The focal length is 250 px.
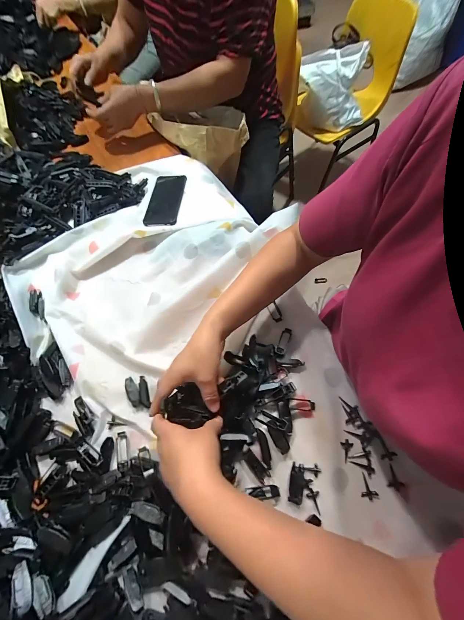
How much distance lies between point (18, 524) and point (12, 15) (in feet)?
5.29

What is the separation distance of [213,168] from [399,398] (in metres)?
0.67

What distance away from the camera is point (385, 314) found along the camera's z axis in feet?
0.83

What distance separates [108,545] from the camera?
13.09 inches

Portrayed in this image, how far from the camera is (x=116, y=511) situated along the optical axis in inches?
13.61

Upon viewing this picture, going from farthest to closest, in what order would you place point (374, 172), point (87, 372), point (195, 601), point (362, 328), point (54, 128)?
point (54, 128) → point (87, 372) → point (195, 601) → point (362, 328) → point (374, 172)

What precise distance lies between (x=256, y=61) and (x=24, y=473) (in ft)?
3.22

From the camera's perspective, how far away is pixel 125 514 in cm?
34.6

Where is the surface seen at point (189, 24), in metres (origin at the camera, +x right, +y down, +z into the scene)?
(-0.104, -0.708, 0.630)

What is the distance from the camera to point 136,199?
23.29 inches

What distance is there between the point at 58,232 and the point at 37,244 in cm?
5.1

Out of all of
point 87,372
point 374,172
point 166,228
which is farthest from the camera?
point 166,228

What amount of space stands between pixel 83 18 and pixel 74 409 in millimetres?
1444

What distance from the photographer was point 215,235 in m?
0.52

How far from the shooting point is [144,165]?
2.034 feet

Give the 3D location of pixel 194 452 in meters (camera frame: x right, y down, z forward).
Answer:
(-0.040, 0.148, 0.264)

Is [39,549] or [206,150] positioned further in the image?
[206,150]

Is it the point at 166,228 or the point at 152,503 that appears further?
the point at 166,228

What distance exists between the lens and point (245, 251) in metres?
0.47

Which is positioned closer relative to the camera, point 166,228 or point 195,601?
point 195,601

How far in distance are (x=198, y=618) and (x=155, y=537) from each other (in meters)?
0.10

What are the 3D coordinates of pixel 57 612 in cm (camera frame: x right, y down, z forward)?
(-21.2, 36.7, 30.9)

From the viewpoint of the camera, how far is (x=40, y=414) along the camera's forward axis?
1.379 feet
